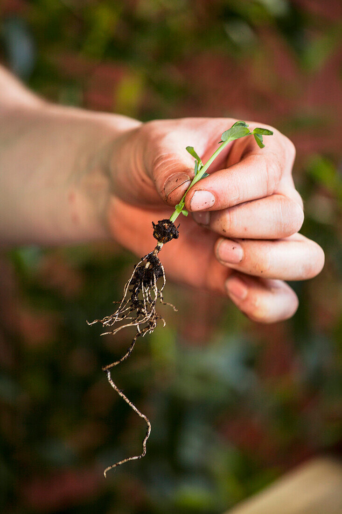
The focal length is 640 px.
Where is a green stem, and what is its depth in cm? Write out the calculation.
Location: (198, 178)
Edge pixels: (170, 219), (227, 139)
Size in the image = √((227 - 170)² + (219 - 139)²) = 98 px
True size ≈ 3.8 cm
Depth = focal length · true size / size in the image = 640 · 3.8 / 98 = 24.8 cm
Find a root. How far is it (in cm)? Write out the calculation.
Location: (140, 312)
Edge pixels: (105, 476), (158, 221)
Size in the image = √((158 - 105)² + (476 - 221)²) = 260 px
True size ≈ 11.1 cm
Depth = focal length · true size / size in the image = 640 · 11.1 / 260 = 27.3 cm
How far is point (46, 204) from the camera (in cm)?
35.0
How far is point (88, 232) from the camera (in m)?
0.355
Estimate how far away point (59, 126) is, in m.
0.342
